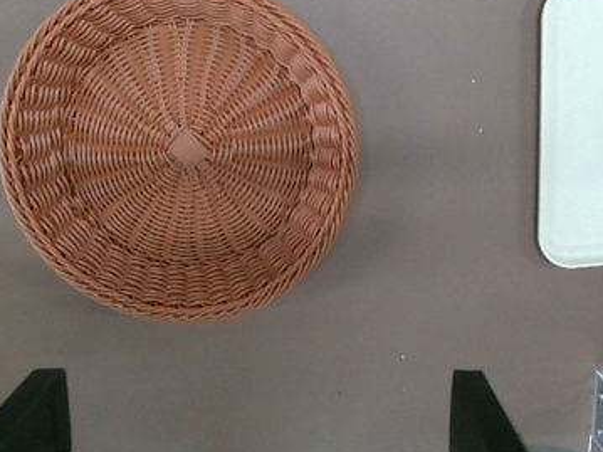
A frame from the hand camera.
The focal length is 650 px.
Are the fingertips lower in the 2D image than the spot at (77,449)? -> No.
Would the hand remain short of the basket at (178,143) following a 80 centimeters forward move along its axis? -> No.
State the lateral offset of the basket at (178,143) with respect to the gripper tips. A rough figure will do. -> Left: 0.10 meters.
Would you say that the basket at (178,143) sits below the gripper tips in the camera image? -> No.
